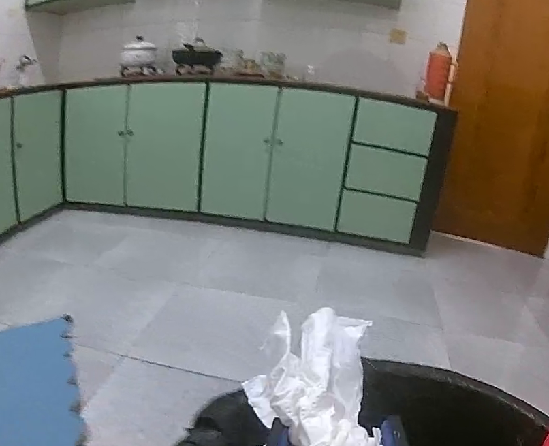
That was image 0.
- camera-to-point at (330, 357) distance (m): 0.13
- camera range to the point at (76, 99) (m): 2.12
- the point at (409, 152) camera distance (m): 1.84
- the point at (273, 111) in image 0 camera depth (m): 1.93
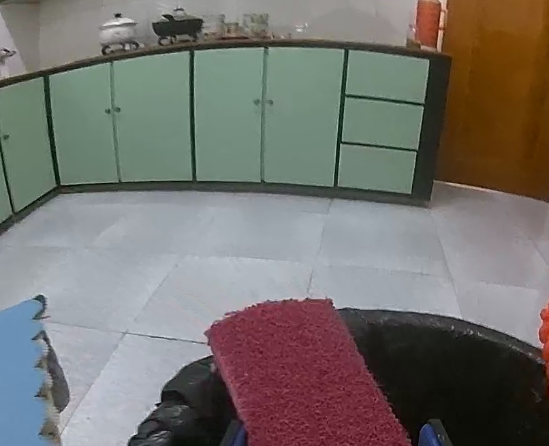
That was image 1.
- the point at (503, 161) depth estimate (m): 2.23
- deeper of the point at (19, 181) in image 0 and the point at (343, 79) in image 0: point at (343, 79) in image 0
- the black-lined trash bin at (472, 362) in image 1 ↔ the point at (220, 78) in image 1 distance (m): 1.84
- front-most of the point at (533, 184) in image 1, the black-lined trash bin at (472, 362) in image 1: black-lined trash bin at (472, 362) in image 1
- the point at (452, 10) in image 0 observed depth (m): 2.04
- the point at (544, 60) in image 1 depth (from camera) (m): 1.94
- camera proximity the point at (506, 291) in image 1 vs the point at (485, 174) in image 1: point at (506, 291) in image 1
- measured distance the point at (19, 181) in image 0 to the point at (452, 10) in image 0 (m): 2.48
